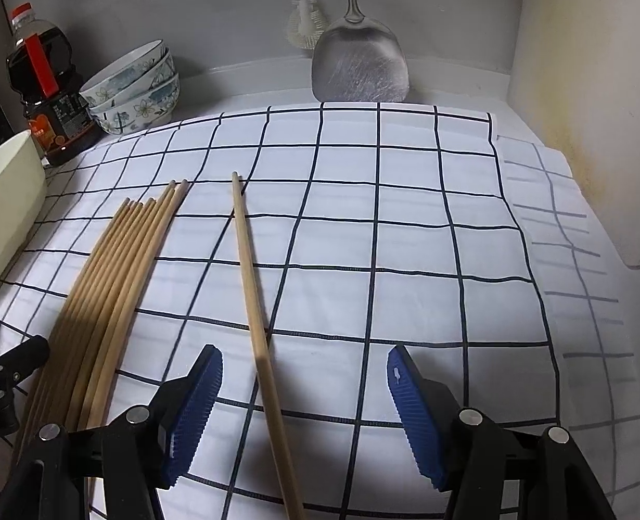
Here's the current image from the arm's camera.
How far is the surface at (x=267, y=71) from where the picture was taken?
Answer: 340 mm
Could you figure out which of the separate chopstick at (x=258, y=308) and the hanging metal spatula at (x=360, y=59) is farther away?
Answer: The hanging metal spatula
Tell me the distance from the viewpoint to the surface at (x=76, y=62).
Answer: 306 mm
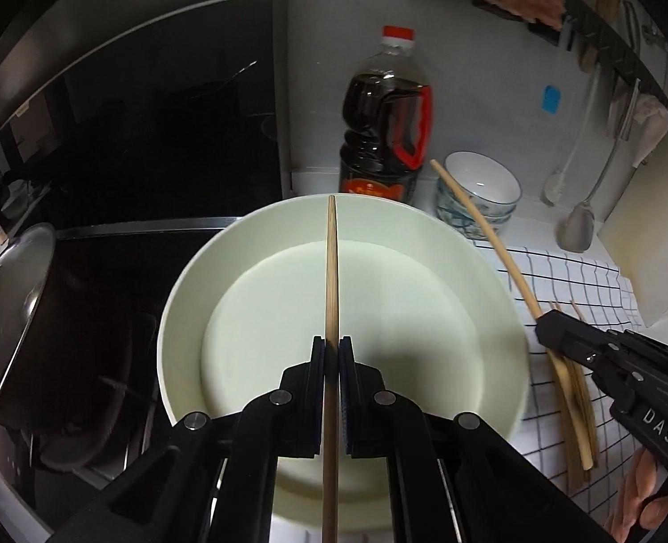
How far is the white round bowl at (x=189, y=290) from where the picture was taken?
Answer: 204 mm
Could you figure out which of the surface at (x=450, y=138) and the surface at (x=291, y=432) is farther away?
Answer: The surface at (x=450, y=138)
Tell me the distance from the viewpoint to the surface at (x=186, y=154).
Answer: 276 mm
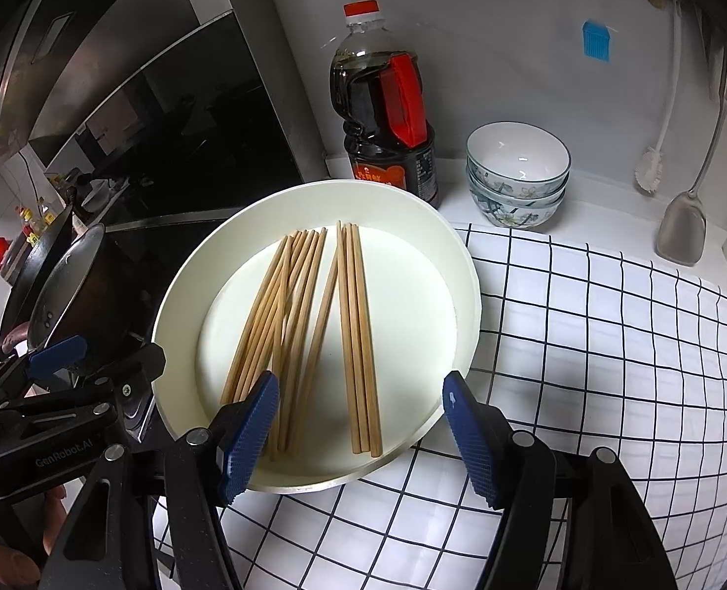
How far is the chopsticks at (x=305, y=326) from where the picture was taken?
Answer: 274 mm
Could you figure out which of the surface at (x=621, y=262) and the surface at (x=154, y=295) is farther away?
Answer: The surface at (x=154, y=295)
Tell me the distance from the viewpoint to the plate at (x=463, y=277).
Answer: 221 mm
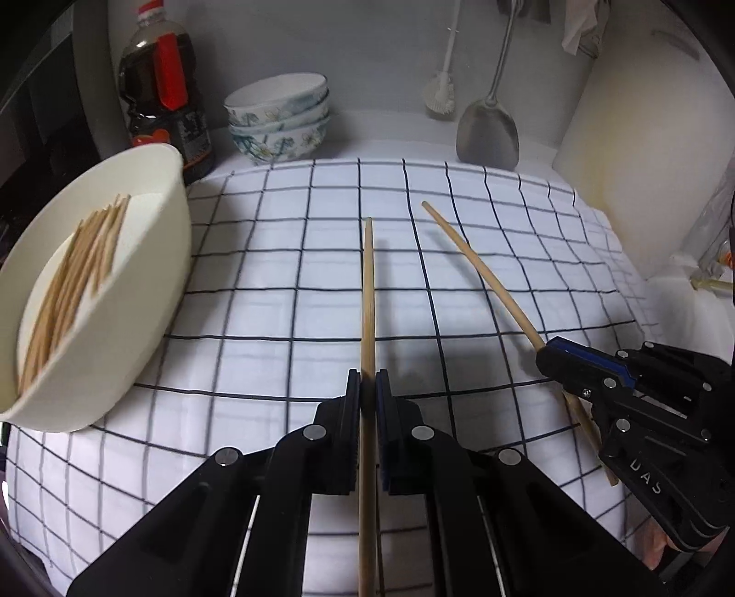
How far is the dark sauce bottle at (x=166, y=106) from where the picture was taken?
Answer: 184 mm
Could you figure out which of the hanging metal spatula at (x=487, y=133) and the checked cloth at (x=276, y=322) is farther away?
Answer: The hanging metal spatula
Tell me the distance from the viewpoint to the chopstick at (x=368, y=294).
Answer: 159 mm
